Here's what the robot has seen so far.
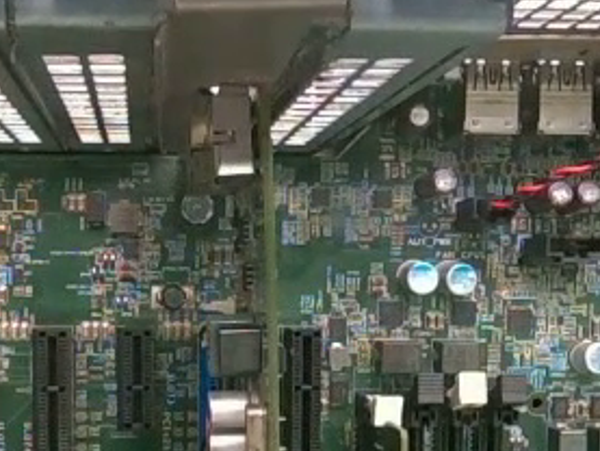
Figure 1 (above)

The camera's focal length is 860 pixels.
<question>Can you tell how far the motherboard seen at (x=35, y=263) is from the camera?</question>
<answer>approximately 8.1 inches</answer>
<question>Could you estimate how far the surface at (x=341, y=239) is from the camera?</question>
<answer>approximately 8.6 inches</answer>
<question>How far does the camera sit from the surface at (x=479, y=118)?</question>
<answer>approximately 8.3 inches</answer>
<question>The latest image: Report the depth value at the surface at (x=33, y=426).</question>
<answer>approximately 8.0 inches</answer>
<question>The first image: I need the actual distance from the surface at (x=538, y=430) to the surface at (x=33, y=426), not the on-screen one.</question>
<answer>approximately 5.1 inches</answer>
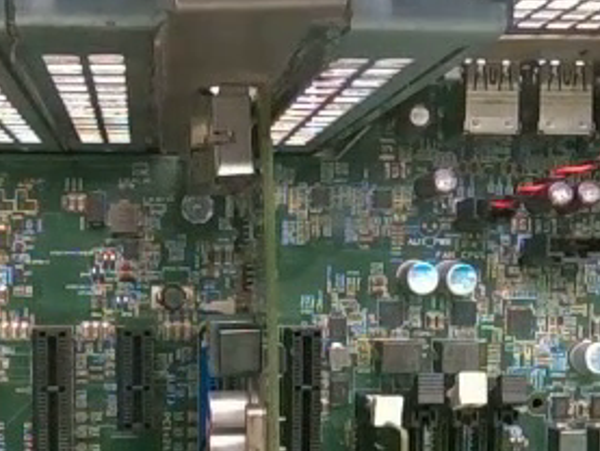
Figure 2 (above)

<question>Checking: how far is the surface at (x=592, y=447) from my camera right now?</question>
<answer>approximately 8.9 inches</answer>
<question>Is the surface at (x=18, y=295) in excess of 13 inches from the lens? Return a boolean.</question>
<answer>false</answer>
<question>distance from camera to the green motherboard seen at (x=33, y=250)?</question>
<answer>approximately 8.1 inches</answer>
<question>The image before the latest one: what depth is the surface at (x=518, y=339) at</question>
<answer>approximately 8.9 inches</answer>
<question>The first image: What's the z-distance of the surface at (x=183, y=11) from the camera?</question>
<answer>approximately 4.0 inches</answer>
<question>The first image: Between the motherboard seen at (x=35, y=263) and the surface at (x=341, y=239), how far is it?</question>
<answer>approximately 3.0 inches</answer>
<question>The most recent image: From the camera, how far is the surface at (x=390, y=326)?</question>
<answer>approximately 8.7 inches</answer>
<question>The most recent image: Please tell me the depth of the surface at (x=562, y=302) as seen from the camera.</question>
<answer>approximately 9.0 inches</answer>
